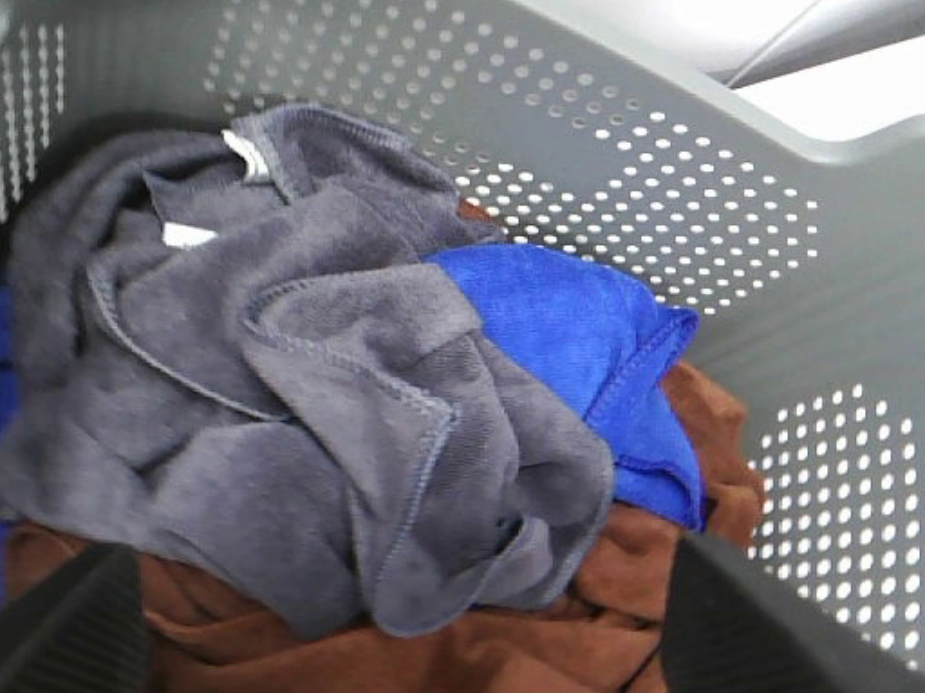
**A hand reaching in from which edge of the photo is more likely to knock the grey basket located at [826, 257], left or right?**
Right

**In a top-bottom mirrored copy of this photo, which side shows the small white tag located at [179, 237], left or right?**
Left

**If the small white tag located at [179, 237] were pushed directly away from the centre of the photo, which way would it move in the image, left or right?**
Left

